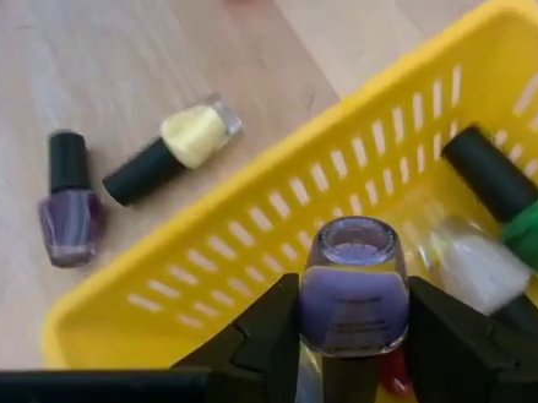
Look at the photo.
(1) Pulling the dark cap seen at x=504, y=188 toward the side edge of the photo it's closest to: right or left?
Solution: right
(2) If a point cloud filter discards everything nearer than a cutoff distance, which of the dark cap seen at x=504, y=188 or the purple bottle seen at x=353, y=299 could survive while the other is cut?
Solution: the dark cap
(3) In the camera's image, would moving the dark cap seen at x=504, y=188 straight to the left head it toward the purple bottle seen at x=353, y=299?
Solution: yes
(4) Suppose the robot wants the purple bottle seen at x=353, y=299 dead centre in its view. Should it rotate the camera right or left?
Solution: right
